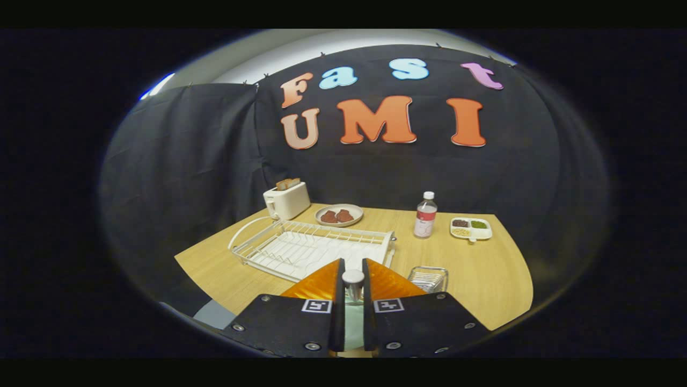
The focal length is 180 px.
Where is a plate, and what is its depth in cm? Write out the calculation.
Position in the image: (354, 210)
Endpoints: (315, 217), (363, 213)
Size in pixels = sqrt((363 - 315)**2 + (217 - 213)**2) = 48 px
Actual size ~ 19.5 cm
Depth = focal length * actual size / size in pixels = 180 * 19.5 / 48 = 73.1 cm
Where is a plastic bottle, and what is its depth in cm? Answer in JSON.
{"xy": [428, 208], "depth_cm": 46.1}
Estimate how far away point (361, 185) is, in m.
0.783
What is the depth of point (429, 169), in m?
0.626
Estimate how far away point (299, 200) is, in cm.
76.5
